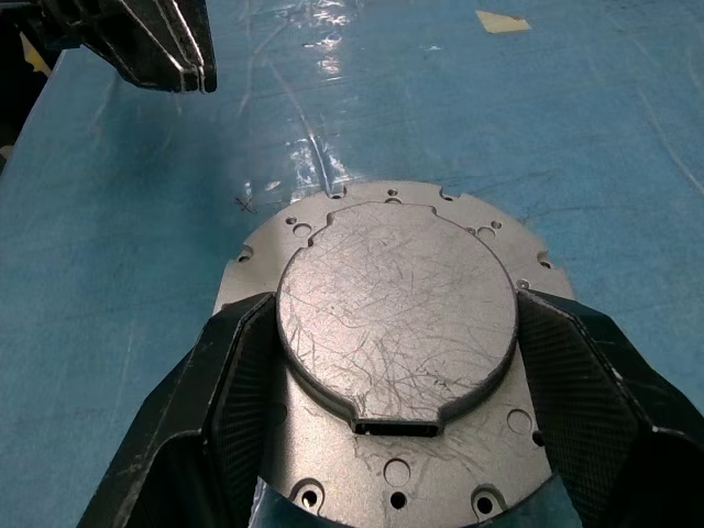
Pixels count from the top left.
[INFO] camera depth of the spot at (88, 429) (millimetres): 124
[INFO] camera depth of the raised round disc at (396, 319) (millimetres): 92
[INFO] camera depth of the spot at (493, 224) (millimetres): 119
